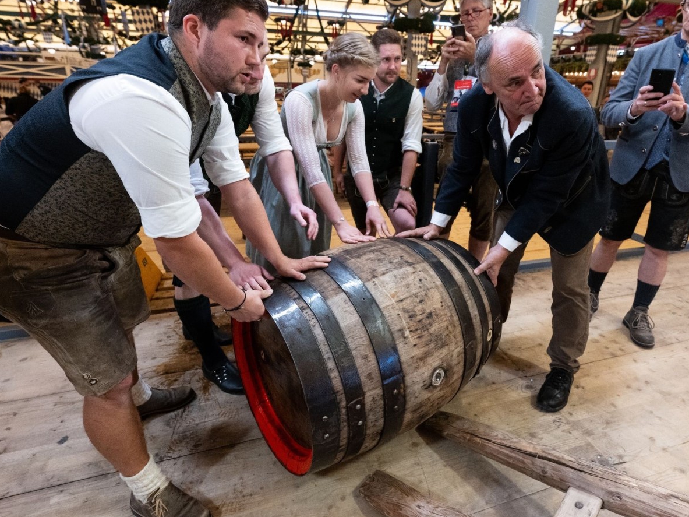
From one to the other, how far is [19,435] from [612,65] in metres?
10.6

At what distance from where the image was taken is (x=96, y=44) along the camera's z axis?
6.88 meters

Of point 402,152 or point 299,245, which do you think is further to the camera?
point 402,152

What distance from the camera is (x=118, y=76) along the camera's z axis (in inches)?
32.1

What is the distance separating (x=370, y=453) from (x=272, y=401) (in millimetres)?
461

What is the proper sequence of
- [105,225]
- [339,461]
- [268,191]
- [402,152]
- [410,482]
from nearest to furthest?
[105,225], [339,461], [410,482], [268,191], [402,152]

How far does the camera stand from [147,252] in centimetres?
394

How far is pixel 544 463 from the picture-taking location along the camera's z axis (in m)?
1.43

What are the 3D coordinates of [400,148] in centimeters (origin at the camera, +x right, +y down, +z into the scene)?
(34, -67, 249)

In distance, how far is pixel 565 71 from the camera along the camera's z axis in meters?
9.72

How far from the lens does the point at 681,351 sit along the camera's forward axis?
239cm

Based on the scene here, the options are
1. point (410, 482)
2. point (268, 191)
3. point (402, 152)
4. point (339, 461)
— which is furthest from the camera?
point (402, 152)

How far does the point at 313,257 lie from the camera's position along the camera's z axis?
145 centimetres

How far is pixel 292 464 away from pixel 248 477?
262 millimetres

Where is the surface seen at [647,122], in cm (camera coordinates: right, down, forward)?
(156, -70, 220)

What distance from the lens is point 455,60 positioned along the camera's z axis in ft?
8.14

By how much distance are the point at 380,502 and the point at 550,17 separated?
2.66 m

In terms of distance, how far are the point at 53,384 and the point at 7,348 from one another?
1.79 feet

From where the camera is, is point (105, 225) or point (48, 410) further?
point (48, 410)

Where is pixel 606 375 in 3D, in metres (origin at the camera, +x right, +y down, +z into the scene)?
(1.34, 0.60, 2.18)

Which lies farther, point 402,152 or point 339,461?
point 402,152

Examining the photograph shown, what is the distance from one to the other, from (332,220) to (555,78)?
1002 millimetres

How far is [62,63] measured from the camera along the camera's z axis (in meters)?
8.01
